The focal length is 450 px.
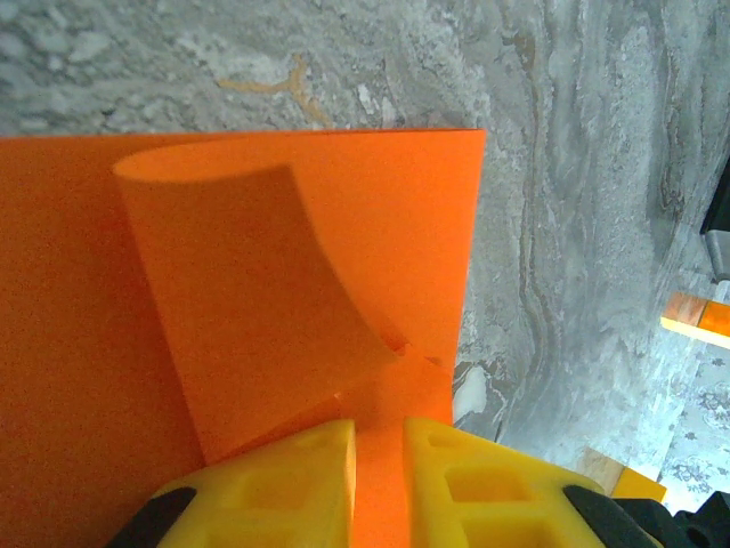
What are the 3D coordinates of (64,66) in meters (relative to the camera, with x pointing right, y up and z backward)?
(-0.031, 0.021, -0.045)

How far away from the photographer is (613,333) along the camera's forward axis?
223 millimetres

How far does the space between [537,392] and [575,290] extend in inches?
1.61

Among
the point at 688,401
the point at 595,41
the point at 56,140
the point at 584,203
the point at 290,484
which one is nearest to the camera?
the point at 56,140

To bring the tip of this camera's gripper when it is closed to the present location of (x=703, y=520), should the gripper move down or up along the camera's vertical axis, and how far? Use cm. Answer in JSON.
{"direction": "down", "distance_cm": 4.3}

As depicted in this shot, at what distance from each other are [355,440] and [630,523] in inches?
2.07

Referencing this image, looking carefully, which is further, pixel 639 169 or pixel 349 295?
pixel 639 169

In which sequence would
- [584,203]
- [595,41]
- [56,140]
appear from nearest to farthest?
1. [56,140]
2. [595,41]
3. [584,203]

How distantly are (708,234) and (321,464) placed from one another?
0.358 metres

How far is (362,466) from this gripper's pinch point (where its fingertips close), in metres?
0.010

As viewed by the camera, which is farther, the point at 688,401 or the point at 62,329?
the point at 688,401

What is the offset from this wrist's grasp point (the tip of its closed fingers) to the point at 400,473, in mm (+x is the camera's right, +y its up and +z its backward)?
(6, -13, -15)

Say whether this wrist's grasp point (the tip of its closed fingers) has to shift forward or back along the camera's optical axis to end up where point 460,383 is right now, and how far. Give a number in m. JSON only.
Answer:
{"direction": "forward", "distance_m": 0.030}

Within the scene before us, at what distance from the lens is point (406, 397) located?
0.101 meters

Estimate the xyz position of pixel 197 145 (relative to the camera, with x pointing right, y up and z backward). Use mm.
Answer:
(-21, 16, -55)

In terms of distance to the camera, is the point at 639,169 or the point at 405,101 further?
the point at 639,169

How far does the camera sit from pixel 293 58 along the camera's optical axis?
0.062 meters

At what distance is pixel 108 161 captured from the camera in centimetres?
4.9

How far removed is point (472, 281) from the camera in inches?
4.43

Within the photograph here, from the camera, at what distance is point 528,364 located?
15.5cm

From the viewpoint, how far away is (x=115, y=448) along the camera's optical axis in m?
0.058

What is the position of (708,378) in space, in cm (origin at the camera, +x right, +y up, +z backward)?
(47.9, -14.7, -62.7)

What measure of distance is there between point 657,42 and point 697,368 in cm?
56.0

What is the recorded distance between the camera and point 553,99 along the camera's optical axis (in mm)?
115

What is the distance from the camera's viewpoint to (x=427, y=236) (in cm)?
9.1

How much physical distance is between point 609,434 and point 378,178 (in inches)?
11.43

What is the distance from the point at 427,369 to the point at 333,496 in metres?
0.047
